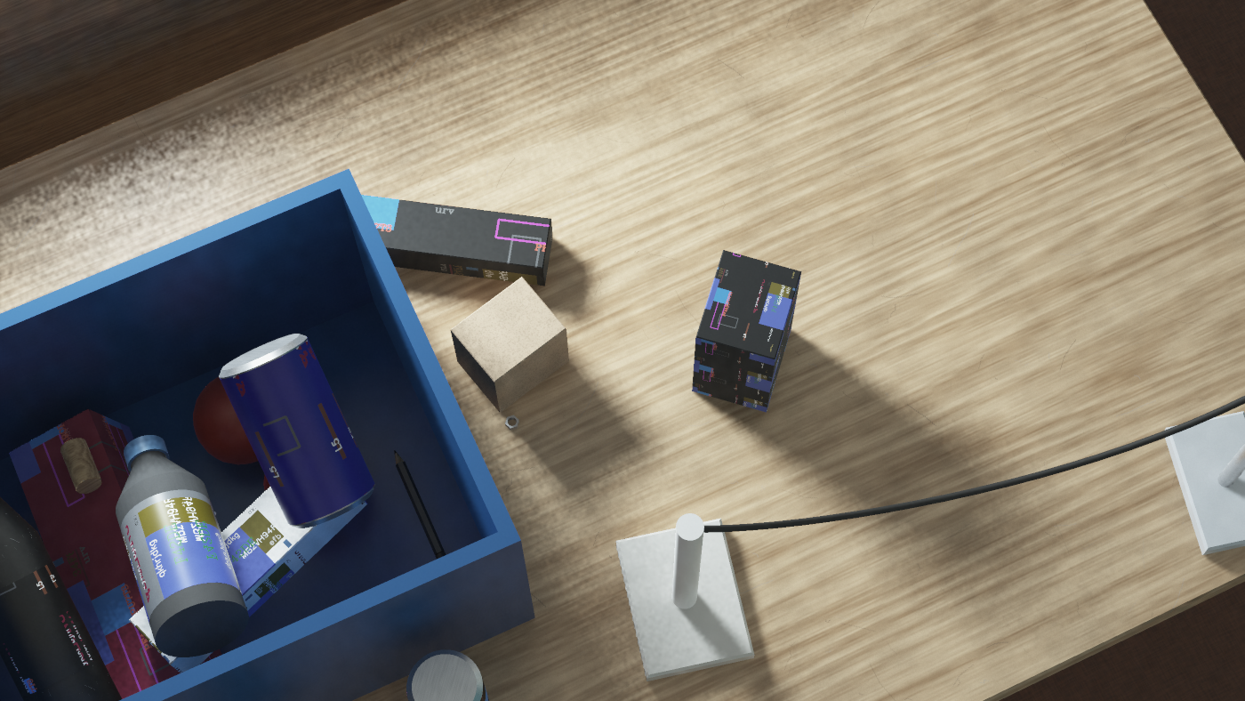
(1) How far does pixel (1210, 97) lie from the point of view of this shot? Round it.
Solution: Estimated at 2.5 meters.
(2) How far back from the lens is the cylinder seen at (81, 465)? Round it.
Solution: It's about 1.6 meters away.
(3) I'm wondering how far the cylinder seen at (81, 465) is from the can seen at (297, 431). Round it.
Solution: About 0.2 meters apart.
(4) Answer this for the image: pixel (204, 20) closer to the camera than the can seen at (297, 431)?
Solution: No.
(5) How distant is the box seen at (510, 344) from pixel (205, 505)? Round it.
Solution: Looks like 0.3 meters.
